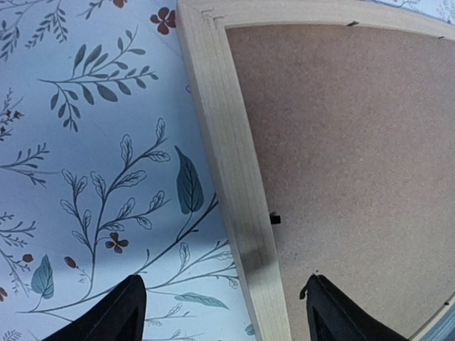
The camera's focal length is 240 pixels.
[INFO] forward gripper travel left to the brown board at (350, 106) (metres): 0.06
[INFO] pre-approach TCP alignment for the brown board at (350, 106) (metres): right: 0.07; up: 0.07
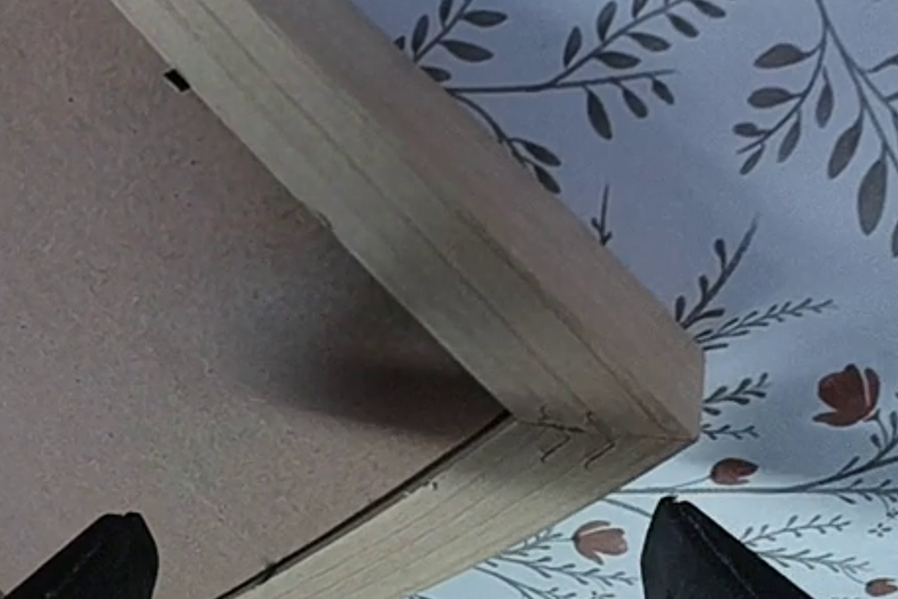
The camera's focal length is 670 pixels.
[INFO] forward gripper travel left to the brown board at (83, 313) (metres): 0.05
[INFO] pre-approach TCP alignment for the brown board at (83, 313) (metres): left: 0.07; up: 0.01
